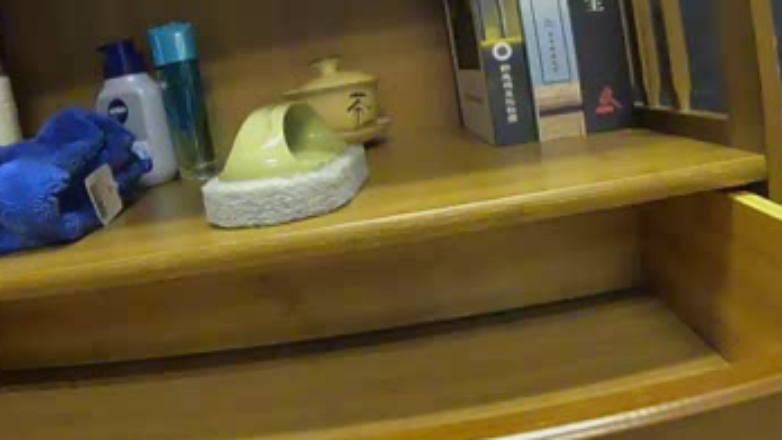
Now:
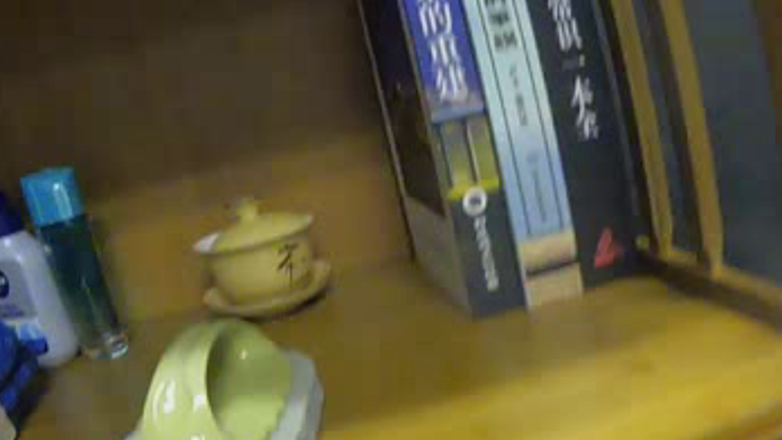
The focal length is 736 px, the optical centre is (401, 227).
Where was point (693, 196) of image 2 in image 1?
[668, 54]
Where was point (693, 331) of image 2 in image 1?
[661, 146]
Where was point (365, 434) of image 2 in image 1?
[398, 188]
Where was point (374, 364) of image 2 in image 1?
[414, 166]
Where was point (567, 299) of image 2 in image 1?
[572, 137]
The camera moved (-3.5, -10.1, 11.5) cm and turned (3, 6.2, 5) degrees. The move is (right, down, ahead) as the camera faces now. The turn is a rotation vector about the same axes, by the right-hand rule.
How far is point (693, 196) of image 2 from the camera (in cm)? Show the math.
In image 1: (668, 54)
Lens distortion: too large to triangulate
Estimated depth ≈ 34.2 cm
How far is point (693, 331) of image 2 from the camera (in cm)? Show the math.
In image 1: (661, 146)
Lens distortion: too large to triangulate
Estimated depth ≈ 32.1 cm
